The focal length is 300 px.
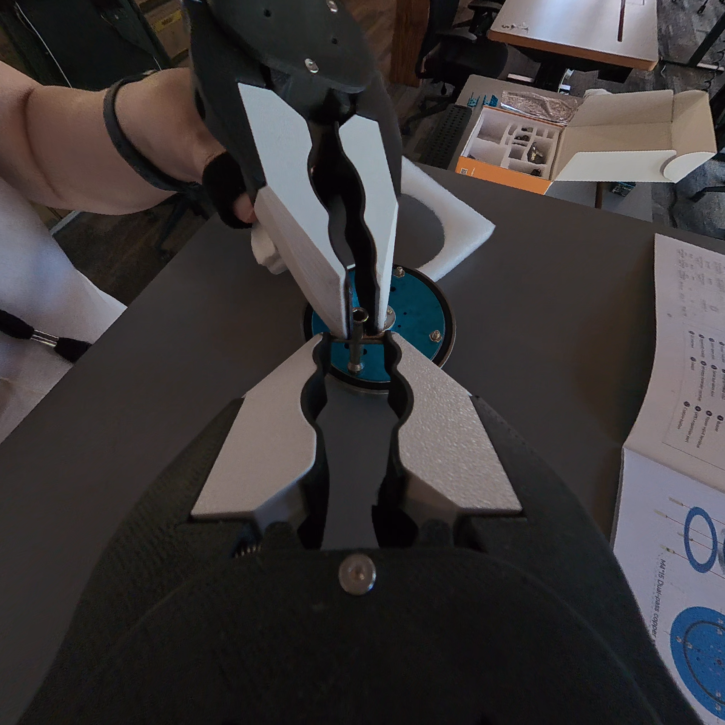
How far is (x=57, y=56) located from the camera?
1224 millimetres

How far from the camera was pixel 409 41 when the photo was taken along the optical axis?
247.4 centimetres

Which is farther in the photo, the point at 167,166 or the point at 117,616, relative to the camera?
the point at 167,166

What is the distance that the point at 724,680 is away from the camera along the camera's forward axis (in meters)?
0.134

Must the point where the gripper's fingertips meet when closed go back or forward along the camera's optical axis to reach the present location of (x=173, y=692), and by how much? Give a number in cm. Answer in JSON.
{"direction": "back", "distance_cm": 11.4}

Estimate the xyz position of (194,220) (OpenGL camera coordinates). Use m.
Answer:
(-1.011, 0.854, -1.832)

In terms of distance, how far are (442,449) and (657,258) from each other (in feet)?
0.965

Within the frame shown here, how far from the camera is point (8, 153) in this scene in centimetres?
23.7

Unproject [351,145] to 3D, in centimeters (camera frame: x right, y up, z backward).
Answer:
(-0.5, 9.7, -13.6)

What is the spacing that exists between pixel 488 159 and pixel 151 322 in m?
1.183

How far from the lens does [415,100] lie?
260.2cm

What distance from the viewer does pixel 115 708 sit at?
0.038 metres

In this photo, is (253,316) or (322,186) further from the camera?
(253,316)

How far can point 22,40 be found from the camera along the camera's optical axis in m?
1.189

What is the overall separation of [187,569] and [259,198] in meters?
0.117

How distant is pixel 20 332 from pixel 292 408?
253 millimetres

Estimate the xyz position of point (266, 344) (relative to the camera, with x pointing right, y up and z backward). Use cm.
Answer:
(-6.5, 1.2, -20.7)

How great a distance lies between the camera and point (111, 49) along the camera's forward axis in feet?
4.346

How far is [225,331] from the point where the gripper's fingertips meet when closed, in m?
0.110

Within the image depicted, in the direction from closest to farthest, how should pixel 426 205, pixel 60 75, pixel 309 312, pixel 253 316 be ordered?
pixel 309 312
pixel 253 316
pixel 426 205
pixel 60 75

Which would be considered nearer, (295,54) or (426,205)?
(295,54)

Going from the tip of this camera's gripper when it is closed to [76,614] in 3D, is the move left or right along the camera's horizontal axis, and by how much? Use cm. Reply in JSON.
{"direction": "left", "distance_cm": 4.5}

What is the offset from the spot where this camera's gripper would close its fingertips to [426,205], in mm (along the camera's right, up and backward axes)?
(53, 114, -94)

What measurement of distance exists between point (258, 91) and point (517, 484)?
0.523 feet

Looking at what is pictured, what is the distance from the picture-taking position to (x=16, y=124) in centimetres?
23.1

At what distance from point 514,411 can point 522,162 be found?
1104 millimetres

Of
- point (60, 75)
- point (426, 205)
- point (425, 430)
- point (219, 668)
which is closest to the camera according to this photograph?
point (219, 668)
